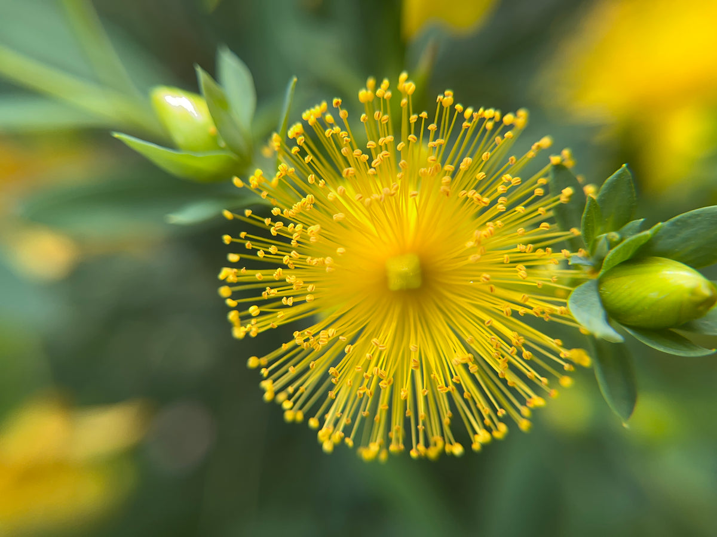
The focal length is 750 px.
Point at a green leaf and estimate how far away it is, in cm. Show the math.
Pixel: (113, 203)
Edge pixels: (20, 215), (211, 187)
Span in the image = sqrt((211 - 20)**2 + (215 - 187)**2) = 193 px
Physical span ~ 1.6 cm
Distance = focal length * physical span / span in the image = 750 * 1.6 / 193 = 6.2 cm
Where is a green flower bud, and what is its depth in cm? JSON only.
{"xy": [186, 119], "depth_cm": 5.2}
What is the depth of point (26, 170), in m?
0.081
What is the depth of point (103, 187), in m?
0.064
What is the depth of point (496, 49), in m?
0.079
